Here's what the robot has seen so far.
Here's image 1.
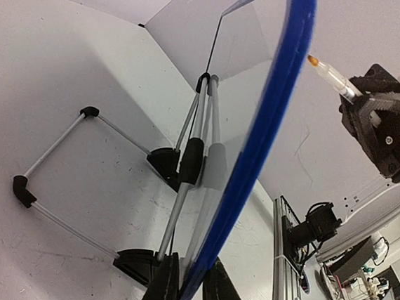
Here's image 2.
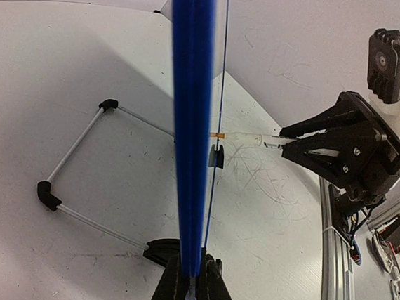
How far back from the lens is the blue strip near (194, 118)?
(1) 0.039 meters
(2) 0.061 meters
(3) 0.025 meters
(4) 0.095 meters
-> 1
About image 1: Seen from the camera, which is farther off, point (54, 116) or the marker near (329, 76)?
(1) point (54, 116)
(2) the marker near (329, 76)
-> 1
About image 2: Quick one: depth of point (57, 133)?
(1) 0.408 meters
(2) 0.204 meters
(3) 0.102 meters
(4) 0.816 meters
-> 2
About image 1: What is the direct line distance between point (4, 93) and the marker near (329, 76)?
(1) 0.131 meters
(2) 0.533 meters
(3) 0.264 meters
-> 3
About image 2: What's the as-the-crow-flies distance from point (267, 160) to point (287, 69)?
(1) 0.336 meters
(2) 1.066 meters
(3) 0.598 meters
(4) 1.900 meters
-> 1
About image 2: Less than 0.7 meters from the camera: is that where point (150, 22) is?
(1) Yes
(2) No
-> 1
